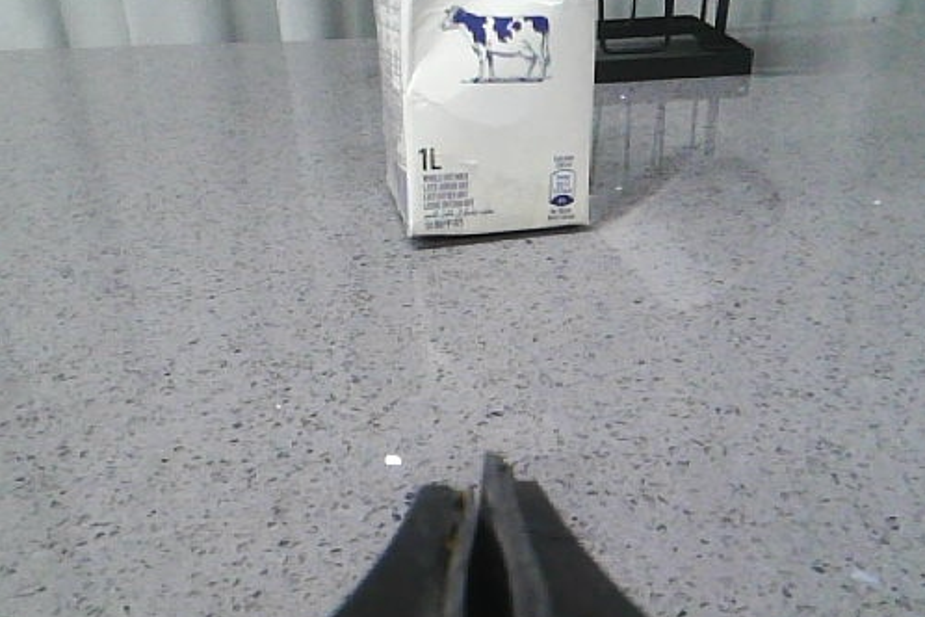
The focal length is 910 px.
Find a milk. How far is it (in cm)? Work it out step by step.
Location: (483, 84)
Opposite edges: (383, 83), (593, 83)
Apparent size = 593 - 383 = 210 px
True size ≈ 7.9 cm
Depth = focal length · true size / apparent size = 910 · 7.9 / 210 = 34.2 cm
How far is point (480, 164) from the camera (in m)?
0.345
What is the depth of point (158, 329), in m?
0.307
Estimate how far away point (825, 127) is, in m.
0.479
